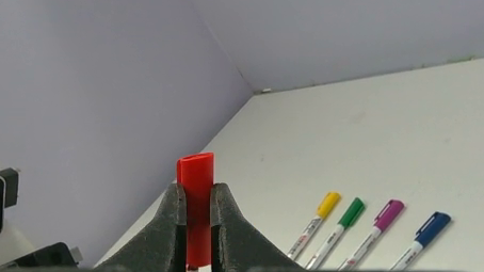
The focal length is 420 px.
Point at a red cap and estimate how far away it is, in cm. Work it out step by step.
Pixel: (194, 169)
Endpoints: (195, 155), (195, 266)
Size in pixels = 266 - 155 = 111 px
Physical size ≈ 3.6 cm
Distance from the camera = focal length × physical size / size in pixels = 420 × 3.6 / 111 = 13.6 cm
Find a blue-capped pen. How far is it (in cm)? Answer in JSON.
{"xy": [438, 221], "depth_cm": 40.3}
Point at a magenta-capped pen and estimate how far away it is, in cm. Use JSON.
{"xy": [393, 208], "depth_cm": 45.1}
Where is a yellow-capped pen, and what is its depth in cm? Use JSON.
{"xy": [325, 208], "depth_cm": 52.0}
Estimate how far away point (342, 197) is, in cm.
53.1
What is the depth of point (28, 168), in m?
0.785
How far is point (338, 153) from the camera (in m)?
0.613
